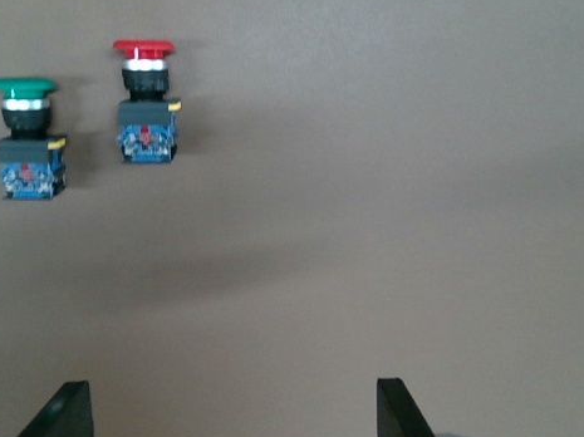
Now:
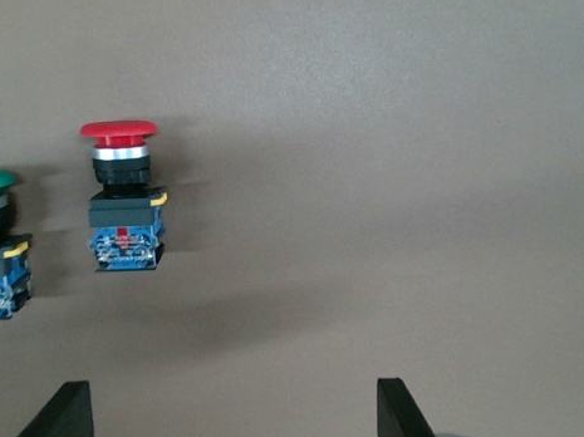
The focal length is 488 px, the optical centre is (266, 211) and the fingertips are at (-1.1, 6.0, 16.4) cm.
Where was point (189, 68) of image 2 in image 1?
out of view
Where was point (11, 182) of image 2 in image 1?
[53, 88]
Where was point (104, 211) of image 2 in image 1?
[131, 112]
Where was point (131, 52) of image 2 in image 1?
out of view
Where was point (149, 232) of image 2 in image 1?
[167, 132]
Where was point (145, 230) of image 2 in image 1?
[163, 129]
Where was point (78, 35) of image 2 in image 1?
out of view
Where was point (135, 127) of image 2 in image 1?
[158, 43]
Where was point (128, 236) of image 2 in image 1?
[149, 134]
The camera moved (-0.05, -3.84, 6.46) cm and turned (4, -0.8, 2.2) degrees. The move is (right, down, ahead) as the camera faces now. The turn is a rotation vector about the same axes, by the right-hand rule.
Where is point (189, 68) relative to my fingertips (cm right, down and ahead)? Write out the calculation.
Match in image 1: out of view, so can't triangulate
Depth by eye ≈ 26.7 cm
Right of the camera = (x − centre x) × depth / focal length = (189 − 266) × 26.7 / 488 = -4.2 cm
Down from the camera = (y − centre y) × depth / focal length = (68 − 211) × 26.7 / 488 = -7.8 cm
Offset = (right, down, depth) − fingertips = (-4.2, -7.8, 26.7) − (-1.1, 6.0, 16.4) = (-3.1, -13.8, 10.3) cm
Between the fingers? no
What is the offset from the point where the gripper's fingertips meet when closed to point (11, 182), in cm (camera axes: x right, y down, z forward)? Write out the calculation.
Match in image 1: (53, 88)
Lens distortion: small
Without the rotation = (53, 88) rotated by (-4, 0.8, -2.2) degrees = (60, 132)
Disparity in y = 132 − 182 = -50 px
Pixels from centre = 132 − 211 = -79 px
Depth = (focal length × move down − pixels from centre × move ahead) / disparity = (488 × (-3.84) − (-79) × 6.46) / (-50) = (-1873.92 − (-510.34)) / (-50) = -1363.58 / (-50) = 27.3 cm
Right of the camera = (x − centre x) × depth / focal length = (11 − 266) × 27.3 / 488 = -14.3 cm
Down from the camera = (y − centre y) × depth / focal length = (182 − 211) × 27.3 / 488 = -1.6 cm
Offset = (right, down, depth) − fingertips = (-14.3, -1.6, 27.3) − (-1.1, 6.0, 16.4) = (-13.2, -7.6, 10.9) cm
Between the fingers? no
